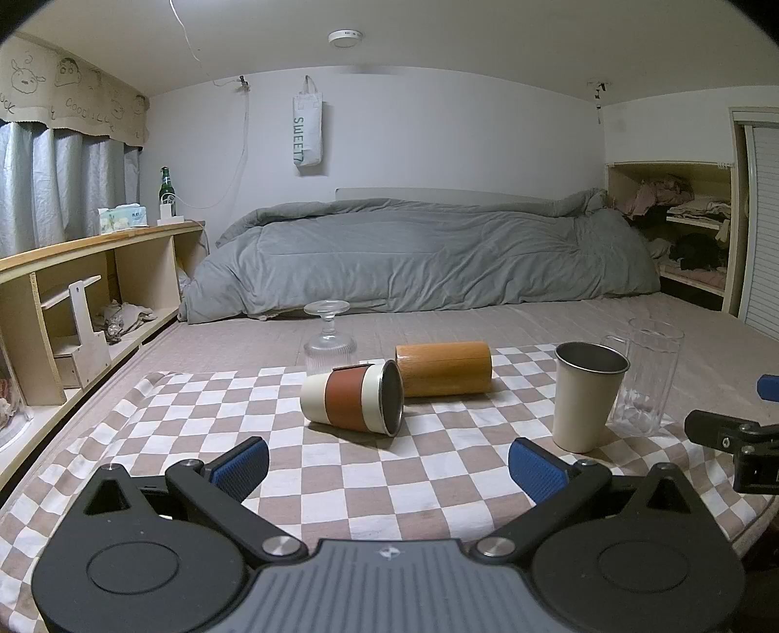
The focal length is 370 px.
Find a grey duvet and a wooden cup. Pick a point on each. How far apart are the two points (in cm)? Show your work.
Grey duvet: at (419, 253), depth: about 117.2 cm
Wooden cup: at (443, 369), depth: about 45.2 cm
Offset across the image: about 35.4 cm
Depth offset = 117.2 - 45.2 = 72.0 cm
Distance = sqrt(offset across the image^2 + depth offset^2) = sqrt(35.4^2 + 72.0^2) = 80.2 cm
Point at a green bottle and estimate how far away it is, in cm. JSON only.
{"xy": [166, 188], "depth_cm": 116.7}
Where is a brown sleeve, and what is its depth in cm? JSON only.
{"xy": [353, 400], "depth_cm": 37.6}
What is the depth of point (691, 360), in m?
0.70
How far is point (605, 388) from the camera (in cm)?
30.7
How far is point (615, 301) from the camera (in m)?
1.19
